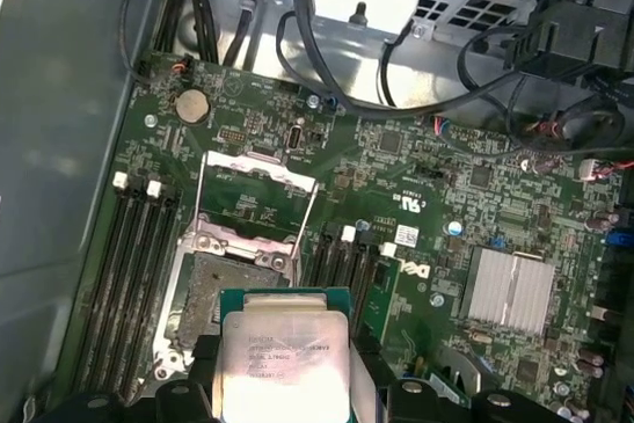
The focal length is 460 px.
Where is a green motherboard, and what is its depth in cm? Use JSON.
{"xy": [410, 217], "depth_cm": 27.8}
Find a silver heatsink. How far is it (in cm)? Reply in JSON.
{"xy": [509, 289], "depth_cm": 26.4}
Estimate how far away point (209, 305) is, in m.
0.273
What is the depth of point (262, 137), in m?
0.283
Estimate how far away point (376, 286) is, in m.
0.268
